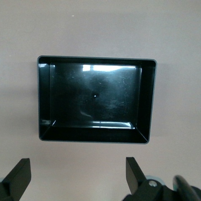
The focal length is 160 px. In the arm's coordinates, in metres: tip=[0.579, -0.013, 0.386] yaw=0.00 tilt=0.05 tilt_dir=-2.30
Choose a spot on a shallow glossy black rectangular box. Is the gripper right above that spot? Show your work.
Shallow glossy black rectangular box: at (146, 100)
Spot straight below the gripper: (88, 100)
Offset right in the picture: about 0.177 m
Offset up in the picture: about 0.007 m
Picture right, in the arm's axes = (cos(yaw), sin(yaw)) = (cos(0.00), sin(0.00)) = (1.000, 0.000)
Picture up, in the arm's axes = (-sin(yaw), cos(yaw)) = (0.000, 1.000)
Move = offset right * picture right + offset up * picture up = 0.177 * (1.000, 0.000) + 0.007 * (0.000, 1.000) = (0.177, 0.007) m
New position = tip + move = (0.579, -0.013) + (0.177, 0.007) = (0.756, -0.006) m
Distance to move = sqrt(0.177^2 + 0.007^2) = 0.177 m
Lined up (within 0.02 m)? 0.177 >= 0.02, so no
